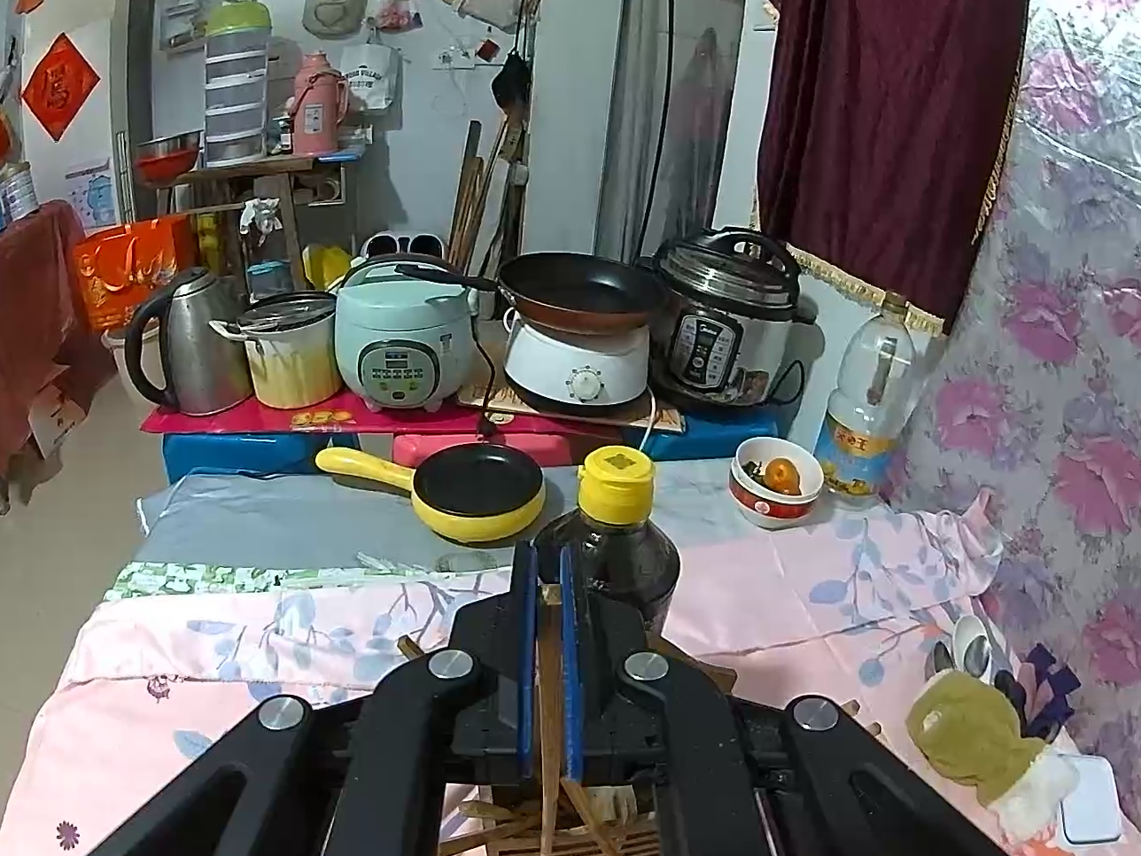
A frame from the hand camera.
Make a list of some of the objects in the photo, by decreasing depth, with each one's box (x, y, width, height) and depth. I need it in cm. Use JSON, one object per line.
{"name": "black frying pan", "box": [399, 252, 268, 83], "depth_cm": 82.8}
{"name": "silver pressure cooker", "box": [651, 228, 148, 179], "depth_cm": 78.2}
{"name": "stainless steel kettle", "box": [125, 267, 127, 149], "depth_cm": 73.5}
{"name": "green rice cooker", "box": [334, 254, 142, 158], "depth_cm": 71.6}
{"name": "clear plastic bottle", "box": [814, 292, 101, 215], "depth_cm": 62.3}
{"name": "yellow frying pan", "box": [315, 443, 230, 101], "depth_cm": 59.7}
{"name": "white red bowl", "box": [728, 436, 96, 94], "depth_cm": 59.1}
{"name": "clear plastic bottle", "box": [536, 446, 144, 187], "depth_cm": 24.4}

